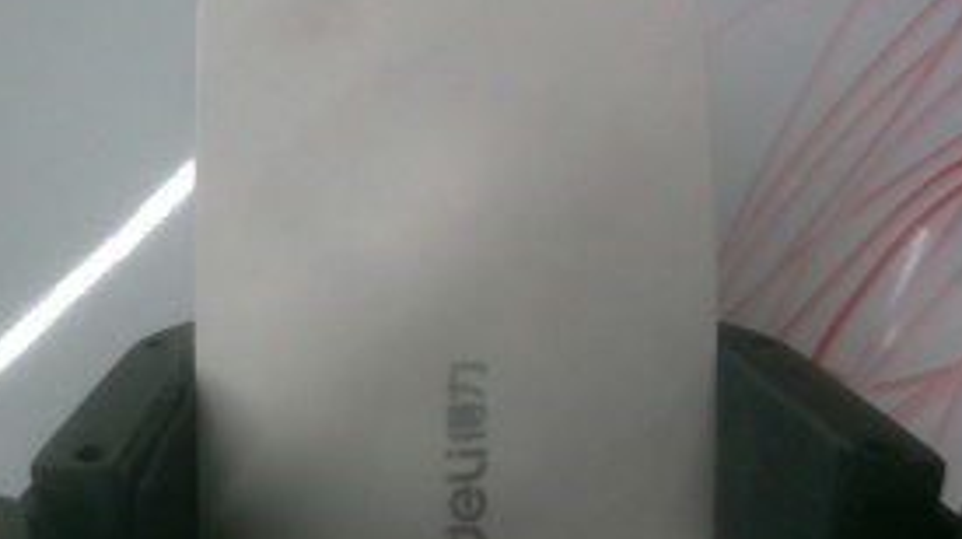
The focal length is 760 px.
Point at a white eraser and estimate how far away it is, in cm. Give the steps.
Position in the image: (456, 337)
Opposite edges: (201, 327), (711, 327)
Span in pixels = 711 - 201 = 510 px
Physical span ≈ 5.8 cm
Distance = focal length × physical span / span in pixels = 760 × 5.8 / 510 = 8.6 cm
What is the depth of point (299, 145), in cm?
8.5
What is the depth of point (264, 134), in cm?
8.6
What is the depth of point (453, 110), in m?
0.09
